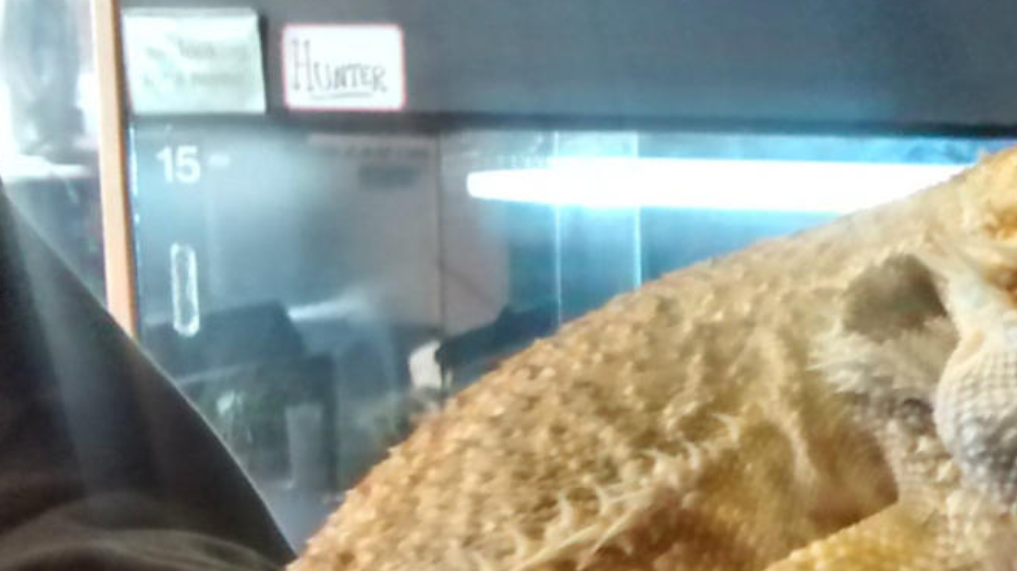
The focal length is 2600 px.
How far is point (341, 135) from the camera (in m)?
1.369
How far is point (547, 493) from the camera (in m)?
0.657
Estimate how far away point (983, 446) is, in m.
0.635
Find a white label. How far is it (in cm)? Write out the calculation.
Location: (195, 62)
Edges: (122, 54), (263, 71)
Span in pixels = √((263 - 122)² + (71 - 54)²) = 142 px
True span ≈ 7.5 cm
Depth = focal length × true span / span in pixels = 2600 × 7.5 / 142 = 137.3 cm
